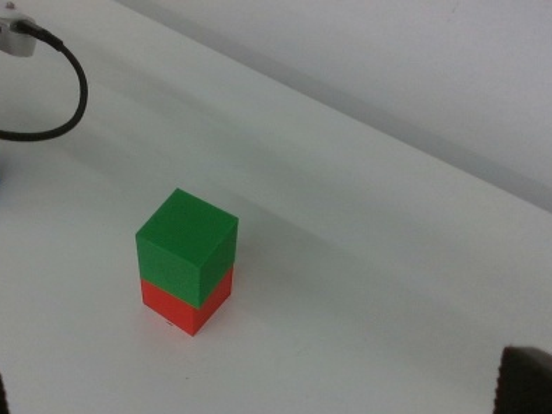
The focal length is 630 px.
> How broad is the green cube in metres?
~0.070 metres.
